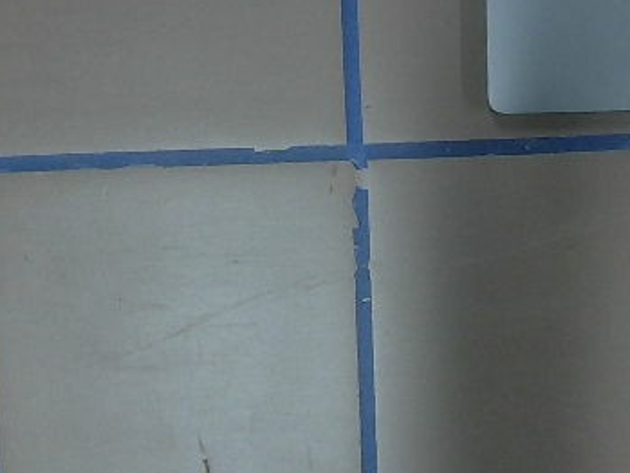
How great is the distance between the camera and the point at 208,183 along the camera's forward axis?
0.523m

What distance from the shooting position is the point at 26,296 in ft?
1.780

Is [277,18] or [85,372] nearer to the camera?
[277,18]

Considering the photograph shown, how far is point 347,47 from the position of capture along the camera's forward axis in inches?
19.87

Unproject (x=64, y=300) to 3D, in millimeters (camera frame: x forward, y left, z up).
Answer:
(540, 156, -40)

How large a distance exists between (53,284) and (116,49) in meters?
0.151

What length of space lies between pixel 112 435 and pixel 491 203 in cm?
28.0

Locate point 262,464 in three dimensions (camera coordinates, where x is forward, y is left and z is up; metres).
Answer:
(0.539, 0.033, -0.144)

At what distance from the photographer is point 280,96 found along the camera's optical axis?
51.2cm

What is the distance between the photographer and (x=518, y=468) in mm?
522

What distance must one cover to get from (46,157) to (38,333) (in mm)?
110

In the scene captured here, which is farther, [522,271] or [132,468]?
[132,468]

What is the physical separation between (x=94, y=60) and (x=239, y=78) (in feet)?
0.291

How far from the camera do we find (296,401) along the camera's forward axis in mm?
532

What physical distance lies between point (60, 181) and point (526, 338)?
0.304 metres

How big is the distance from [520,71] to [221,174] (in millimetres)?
192

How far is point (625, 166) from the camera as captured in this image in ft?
1.624

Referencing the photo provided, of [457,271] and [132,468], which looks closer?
[457,271]

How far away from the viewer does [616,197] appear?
49.8 cm

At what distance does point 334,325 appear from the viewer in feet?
1.721

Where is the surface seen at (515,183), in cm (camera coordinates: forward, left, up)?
(50.3, -12.2, 3.3)
